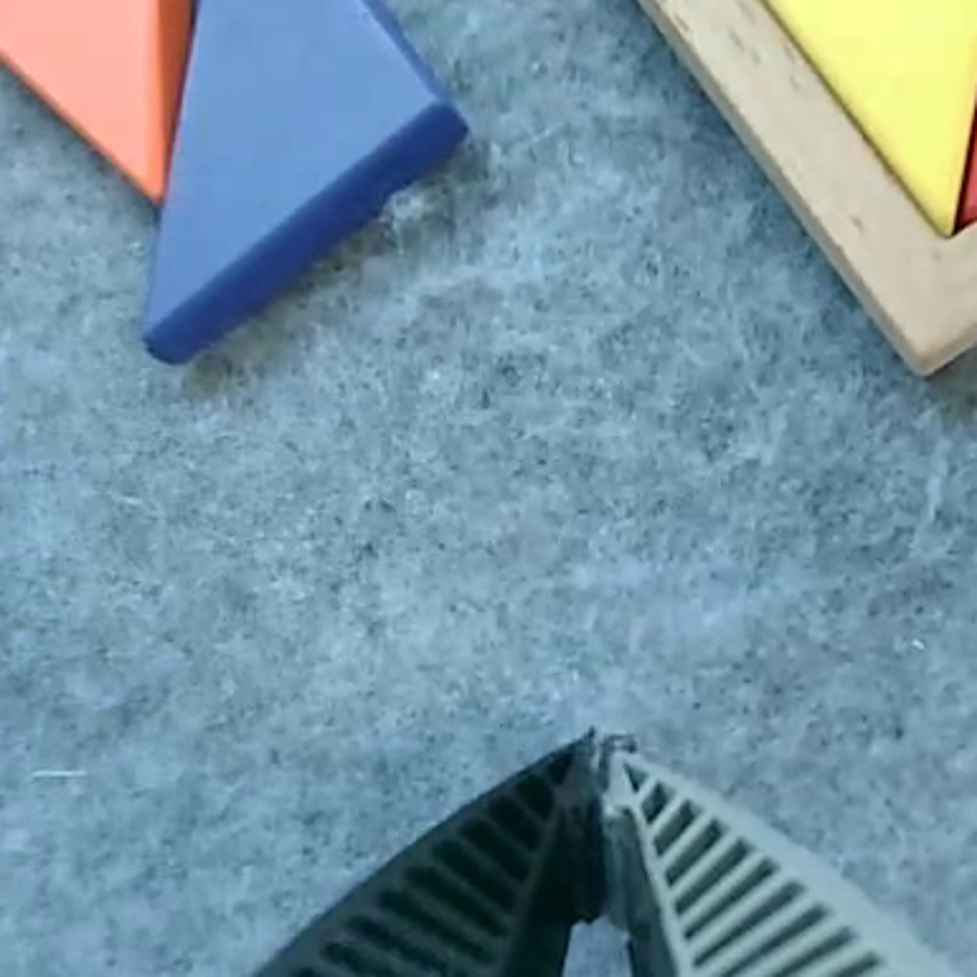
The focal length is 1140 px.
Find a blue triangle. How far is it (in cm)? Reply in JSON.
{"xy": [313, 112], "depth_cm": 13.4}
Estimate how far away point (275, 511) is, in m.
0.141
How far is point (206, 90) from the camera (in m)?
0.136
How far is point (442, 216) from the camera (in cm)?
13.9
